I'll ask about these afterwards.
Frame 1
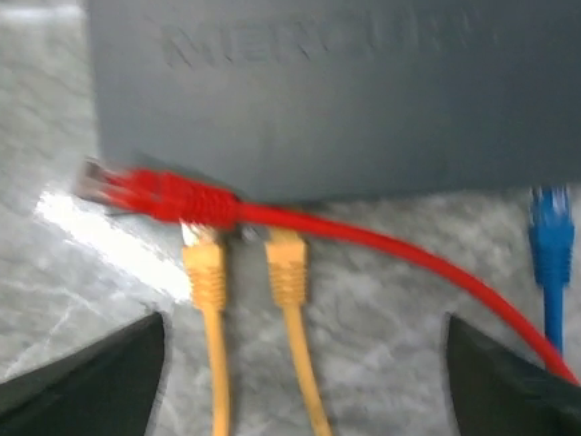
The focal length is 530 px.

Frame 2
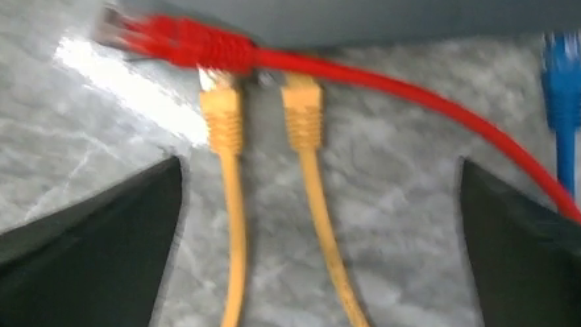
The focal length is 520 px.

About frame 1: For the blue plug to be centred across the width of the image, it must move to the left.
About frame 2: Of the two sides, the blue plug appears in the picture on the right.
